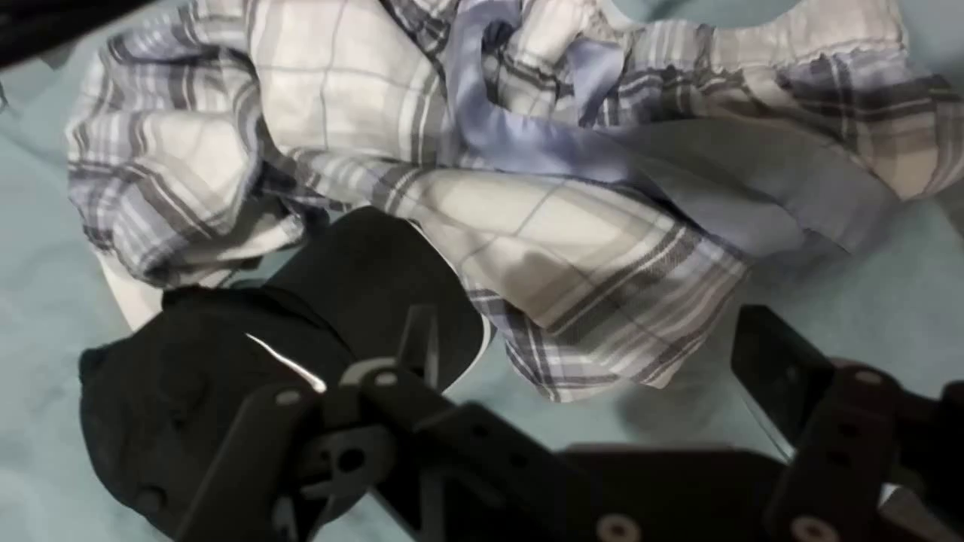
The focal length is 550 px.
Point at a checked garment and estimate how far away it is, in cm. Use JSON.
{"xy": [504, 189], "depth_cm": 24.9}
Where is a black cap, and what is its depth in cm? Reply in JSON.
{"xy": [172, 391], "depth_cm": 30.7}
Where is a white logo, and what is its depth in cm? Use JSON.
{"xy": [290, 362], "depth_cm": 29.8}
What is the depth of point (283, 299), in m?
0.30
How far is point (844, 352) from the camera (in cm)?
30.4
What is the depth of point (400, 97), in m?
0.26
